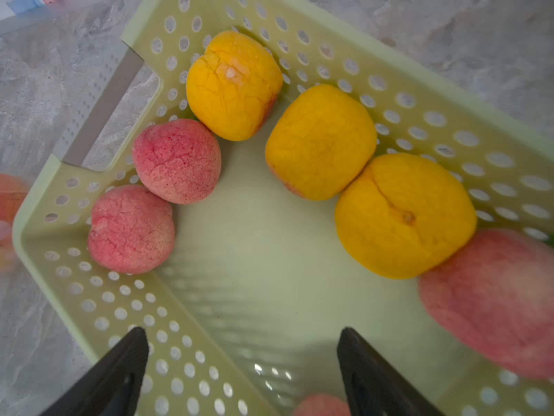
Prompt: Let me know the depth of the green basket located at x=71, y=288.
Response: about 14.2 cm

Prompt: Let me know the depth of the point at x=307, y=73.
Response: about 15.3 cm

Prompt: Let me know the depth of the point at x=519, y=161.
Response: about 11.6 cm

Prompt: Let me know the depth of the point at x=461, y=83.
Response: about 19.3 cm

Prompt: Let me know the depth of the point at x=354, y=382.
Response: about 8.8 cm

Prompt: Let me know the depth of the point at x=51, y=34.
Response: about 24.6 cm

